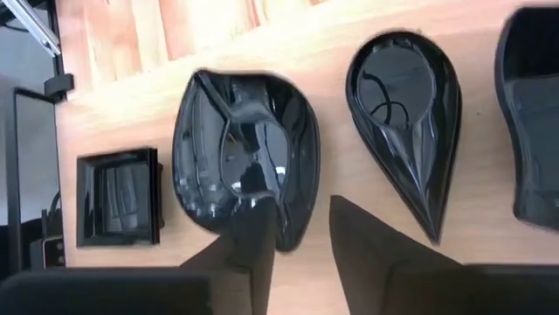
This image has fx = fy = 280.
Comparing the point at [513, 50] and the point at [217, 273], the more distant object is the point at [513, 50].
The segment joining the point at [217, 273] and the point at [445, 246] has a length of fourteen centimetres.
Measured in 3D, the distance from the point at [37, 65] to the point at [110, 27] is sixteen centimetres.
